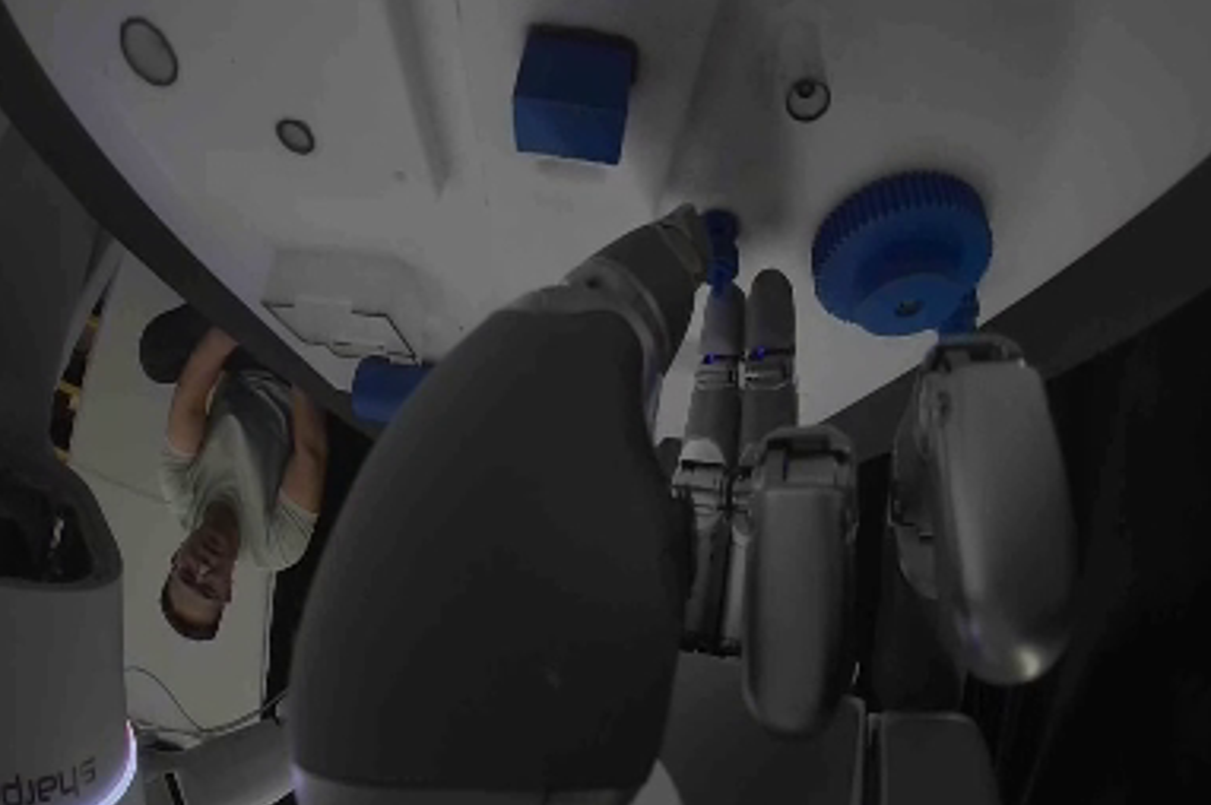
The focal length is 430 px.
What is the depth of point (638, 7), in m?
0.07
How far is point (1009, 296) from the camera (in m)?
0.14
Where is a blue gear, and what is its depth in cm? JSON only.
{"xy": [901, 255], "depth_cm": 11.0}
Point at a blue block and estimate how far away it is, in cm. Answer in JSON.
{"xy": [569, 87], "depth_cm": 7.1}
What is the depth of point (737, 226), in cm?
13.2
